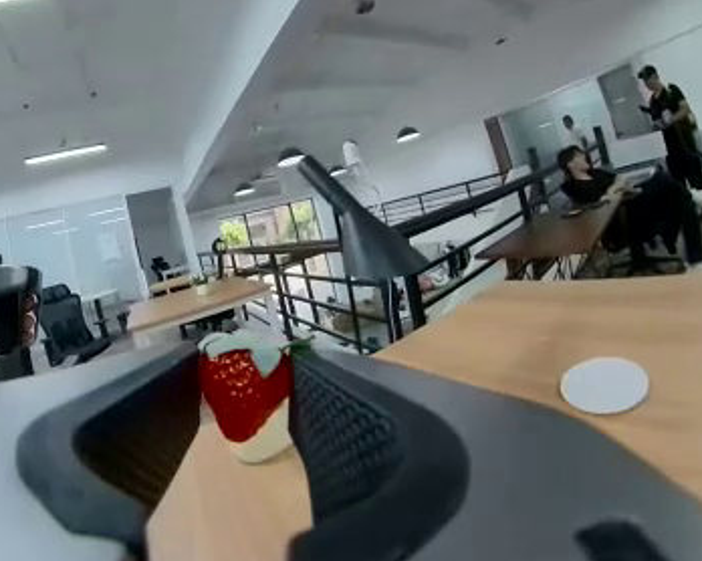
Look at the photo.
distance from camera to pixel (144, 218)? 4.67m
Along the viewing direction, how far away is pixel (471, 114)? 6.20m
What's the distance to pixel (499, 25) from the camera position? 4.46m
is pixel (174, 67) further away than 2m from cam Yes
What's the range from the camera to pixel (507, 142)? 6.26m
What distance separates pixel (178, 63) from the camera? 2.95m
